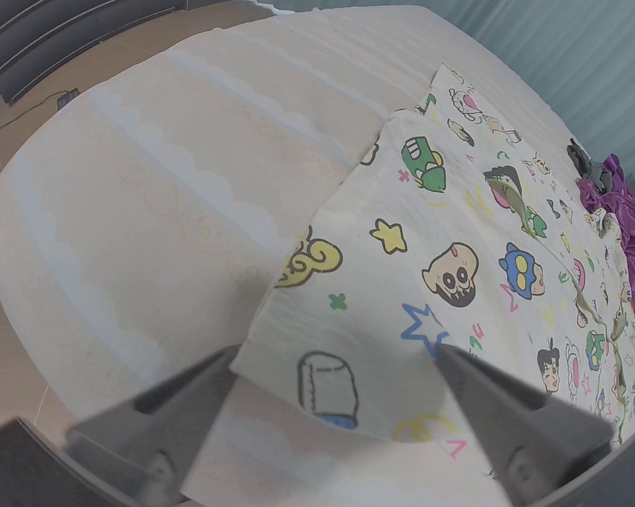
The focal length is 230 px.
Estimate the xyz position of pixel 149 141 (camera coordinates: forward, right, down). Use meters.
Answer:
(0.110, -0.100, -0.063)

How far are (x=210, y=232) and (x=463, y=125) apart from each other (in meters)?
0.27

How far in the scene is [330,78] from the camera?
0.593 feet

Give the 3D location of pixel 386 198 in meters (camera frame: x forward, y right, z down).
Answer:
(0.130, 0.040, -0.032)

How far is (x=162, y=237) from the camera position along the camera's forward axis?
0.312 feet

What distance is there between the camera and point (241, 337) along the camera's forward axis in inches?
3.51

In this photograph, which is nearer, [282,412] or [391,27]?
[282,412]

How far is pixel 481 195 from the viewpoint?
0.16 metres

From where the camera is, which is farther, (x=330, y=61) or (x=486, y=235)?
(x=330, y=61)

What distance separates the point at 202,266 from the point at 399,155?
0.451 feet

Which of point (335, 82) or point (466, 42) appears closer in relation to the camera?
point (335, 82)

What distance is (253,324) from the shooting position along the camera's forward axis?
0.09 meters

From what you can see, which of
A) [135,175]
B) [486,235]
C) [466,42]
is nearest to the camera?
[135,175]

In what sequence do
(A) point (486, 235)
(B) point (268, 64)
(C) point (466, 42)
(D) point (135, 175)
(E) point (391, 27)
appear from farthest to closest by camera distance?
1. (C) point (466, 42)
2. (E) point (391, 27)
3. (B) point (268, 64)
4. (A) point (486, 235)
5. (D) point (135, 175)

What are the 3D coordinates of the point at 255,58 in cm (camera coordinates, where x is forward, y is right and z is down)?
(16.7, -6.1, -17.6)

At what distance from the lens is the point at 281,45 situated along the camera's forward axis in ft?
0.61

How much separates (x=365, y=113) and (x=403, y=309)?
0.517 ft

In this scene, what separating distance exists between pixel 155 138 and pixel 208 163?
0.132ft

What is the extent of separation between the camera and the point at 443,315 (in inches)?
4.39

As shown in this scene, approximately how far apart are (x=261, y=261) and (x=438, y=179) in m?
0.13

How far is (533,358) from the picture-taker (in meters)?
0.12

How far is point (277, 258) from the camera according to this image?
10.5cm

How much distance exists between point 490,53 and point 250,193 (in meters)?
1.23
